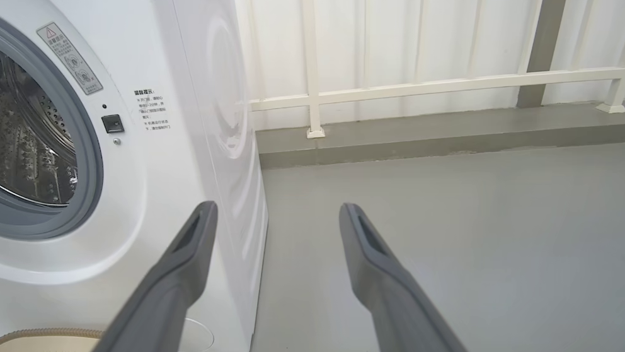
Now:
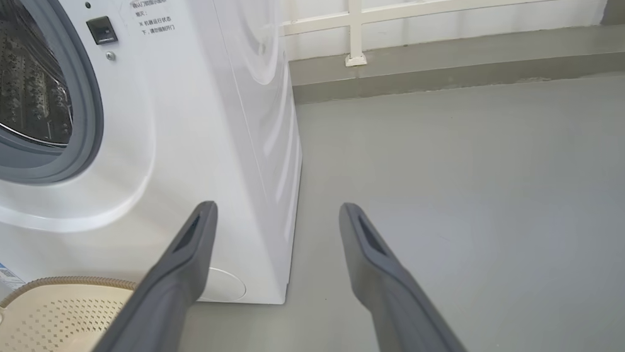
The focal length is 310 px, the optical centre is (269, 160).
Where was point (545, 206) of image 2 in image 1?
[470, 262]
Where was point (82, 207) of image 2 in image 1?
[67, 262]
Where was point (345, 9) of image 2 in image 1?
[305, 92]
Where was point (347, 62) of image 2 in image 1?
[308, 134]
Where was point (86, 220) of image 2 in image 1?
[70, 274]
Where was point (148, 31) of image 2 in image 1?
[150, 128]
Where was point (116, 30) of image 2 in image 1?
[124, 124]
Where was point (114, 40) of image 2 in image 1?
[121, 130]
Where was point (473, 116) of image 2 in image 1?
[414, 183]
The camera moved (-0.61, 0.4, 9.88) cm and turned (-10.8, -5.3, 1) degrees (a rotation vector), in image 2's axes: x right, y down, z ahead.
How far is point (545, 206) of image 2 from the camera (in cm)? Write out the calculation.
Match in image 1: (470, 262)
Lens distortion: too large to triangulate
Estimated depth ~ 56.0 cm
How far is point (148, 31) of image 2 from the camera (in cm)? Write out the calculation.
Match in image 1: (150, 128)
Lens distortion: small
Without the rotation = (150, 128) rotated by (10.8, 5.3, -1) degrees = (177, 71)
Shift in y = 71 - 31 = 40 px
Pixels from centre = 71 - 160 = -89 px
Depth = (focal length * move down - pixels from centre * move ahead) / shift = (310 * 0.4 - (-89) * 9.88) / 40 = (124 - (-879.32)) / 40 = 1003.32 / 40 = 25.1 cm
